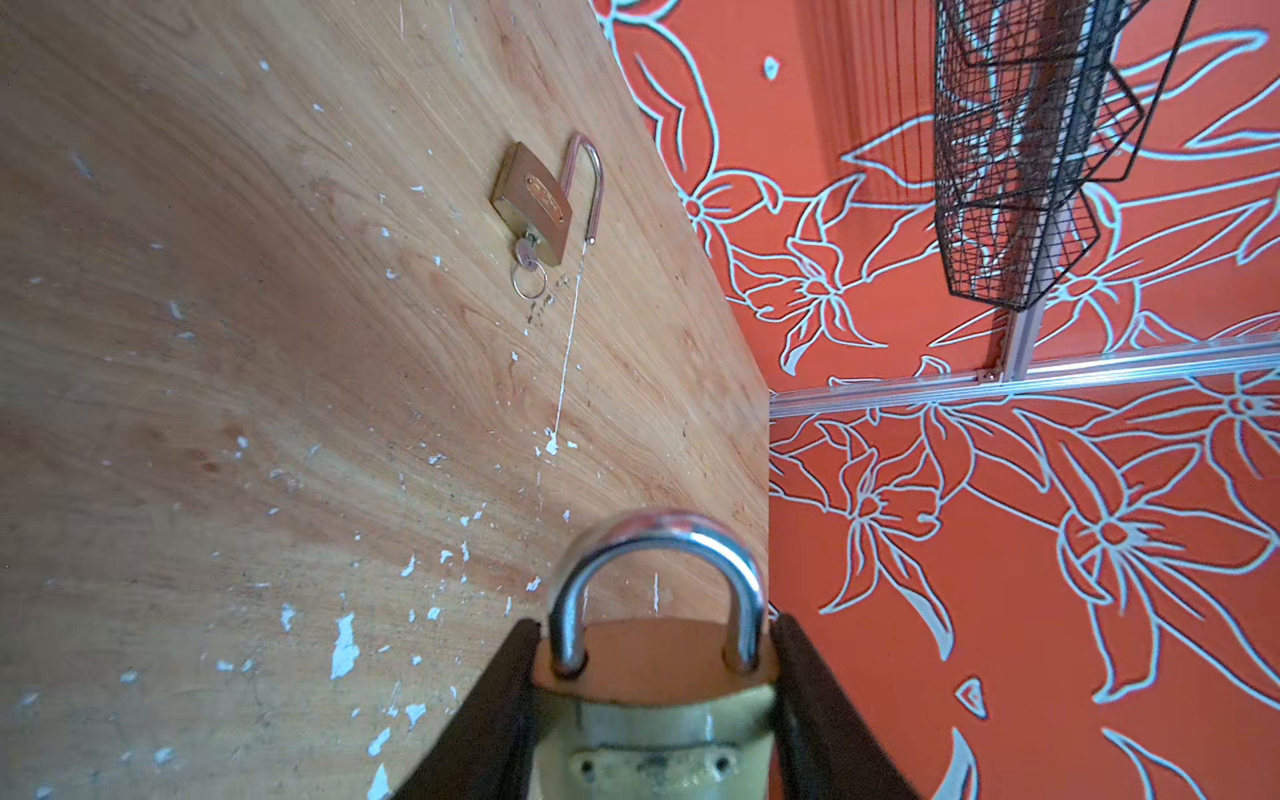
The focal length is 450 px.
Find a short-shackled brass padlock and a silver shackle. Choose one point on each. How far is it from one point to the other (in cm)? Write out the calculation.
Short-shackled brass padlock: pixel (655, 693), depth ≈ 7.3 cm
Silver shackle: pixel (660, 529), depth ≈ 7.5 cm
Difference across the image ≈ 2.4 cm
Depth difference = 7.5 - 7.3 = 0.2 cm
Distance = sqrt(difference across the image^2 + depth difference^2) = sqrt(2.4^2 + 0.2^2) = 2.4 cm
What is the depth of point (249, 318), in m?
0.154
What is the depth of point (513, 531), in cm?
24.8
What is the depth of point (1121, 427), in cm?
66.4
